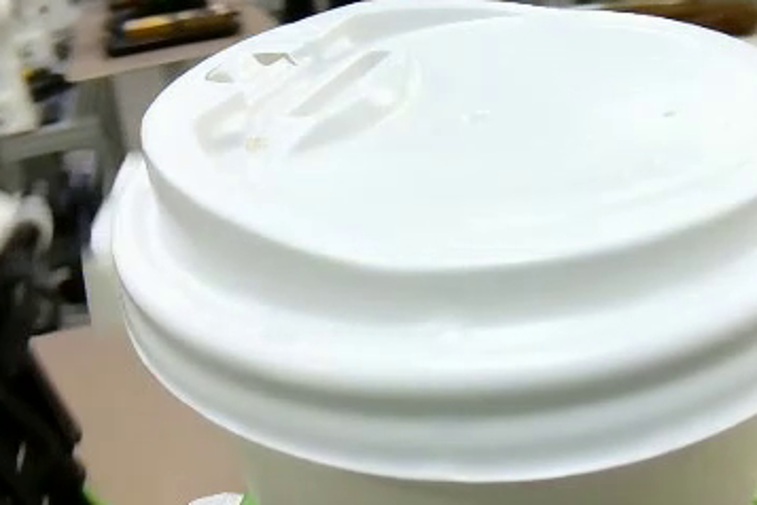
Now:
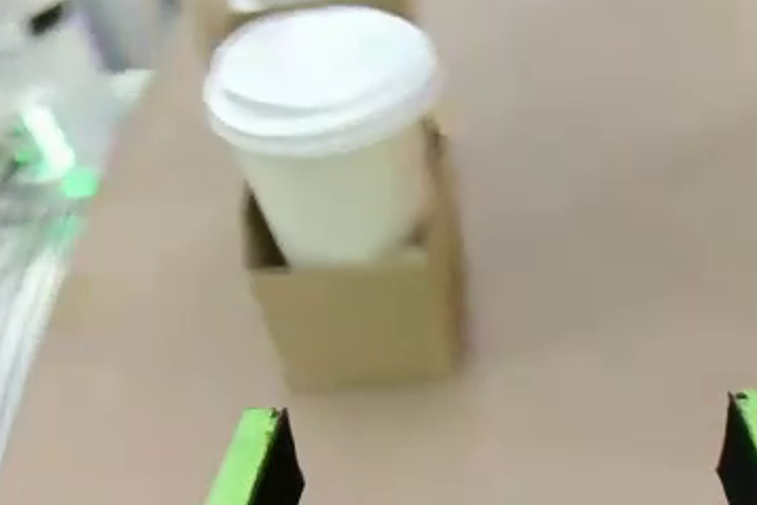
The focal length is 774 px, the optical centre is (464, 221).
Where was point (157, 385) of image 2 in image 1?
out of view
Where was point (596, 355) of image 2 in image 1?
out of view
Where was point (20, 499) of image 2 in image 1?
out of view
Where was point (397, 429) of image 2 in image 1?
out of view
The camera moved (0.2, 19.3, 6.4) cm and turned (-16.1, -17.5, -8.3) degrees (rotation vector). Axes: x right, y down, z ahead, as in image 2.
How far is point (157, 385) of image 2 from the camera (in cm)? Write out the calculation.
In image 1: out of view, so can't triangulate
Depth ~ 39.7 cm
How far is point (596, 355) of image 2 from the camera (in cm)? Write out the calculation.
In image 1: out of view, so can't triangulate
Depth ~ 38.3 cm
